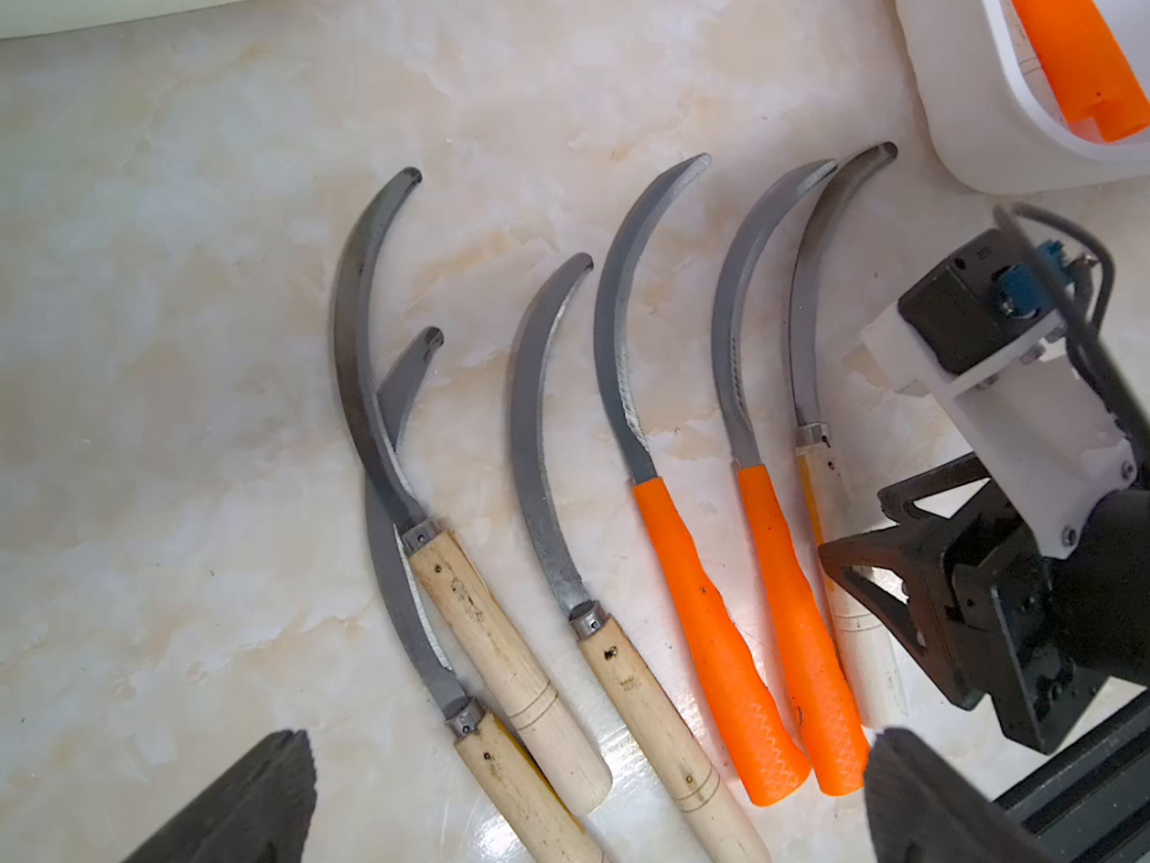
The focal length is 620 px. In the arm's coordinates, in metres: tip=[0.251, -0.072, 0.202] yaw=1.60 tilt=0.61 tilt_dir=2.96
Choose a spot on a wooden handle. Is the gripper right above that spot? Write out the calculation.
Wooden handle: pixel (530, 702)
Spot straight below the gripper: (524, 595)
Error right in the picture ≈ 0.001 m
Error up in the picture ≈ -0.038 m
Picture right, in the arm's axes = (cos(yaw), sin(yaw)) = (cos(1.60), sin(1.60)) = (-0.029, 1.000)
Picture up, in the arm's axes = (-sin(yaw), cos(yaw)) = (-1.000, -0.029)
Move = error right × picture right + error up × picture up = 0.001 × (-0.029, 1.000) + (-0.038) × (-1.000, -0.029) = (0.038, 0.002) m
Target = tip + move = (0.251, -0.072) + (0.038, 0.002) = (0.289, -0.070) m
Distance to move = √(0.038² + 0.002²) = 0.038 m
Lined up (within 0.02 m)? 0.038 ≥ 0.02, so no
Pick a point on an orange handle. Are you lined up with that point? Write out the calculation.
Orange handle: pixel (773, 767)
Spot straight below the gripper: (524, 595)
Error right in the picture ≈ 0.110 m
Error up in the picture ≈ -0.070 m
Picture right, in the arm's axes = (cos(yaw), sin(yaw)) = (cos(1.60), sin(1.60)) = (-0.029, 1.000)
Picture up, in the arm's axes = (-sin(yaw), cos(yaw)) = (-1.000, -0.029)
Move = error right × picture right + error up × picture up = 0.110 × (-0.029, 1.000) + (-0.070) × (-1.000, -0.029) = (0.067, 0.112) m
Target = tip + move = (0.251, -0.072) + (0.067, 0.112) = (0.318, 0.040) m
Distance to move = √(0.067² + 0.112²) = 0.131 m
Lined up (within 0.02 m)? 0.131 ≥ 0.02, so no
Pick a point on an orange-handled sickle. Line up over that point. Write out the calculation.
Orange-handled sickle: pixel (822, 698)
Spot straight below the gripper: (524, 595)
Error right in the picture ≈ 0.137 m
Error up in the picture ≈ -0.045 m
Picture right, in the arm's axes = (cos(yaw), sin(yaw)) = (cos(1.60), sin(1.60)) = (-0.029, 1.000)
Picture up, in the arm's axes = (-sin(yaw), cos(yaw)) = (-1.000, -0.029)
Move = error right × picture right + error up × picture up = 0.137 × (-0.029, 1.000) + (-0.045) × (-1.000, -0.029) = (0.041, 0.138) m
Target = tip + move = (0.251, -0.072) + (0.041, 0.138) = (0.292, 0.066) m
Distance to move = √(0.041² + 0.138²) = 0.144 m
Lined up before the move (within 0.02 m)? 0.144 ≥ 0.02, so no
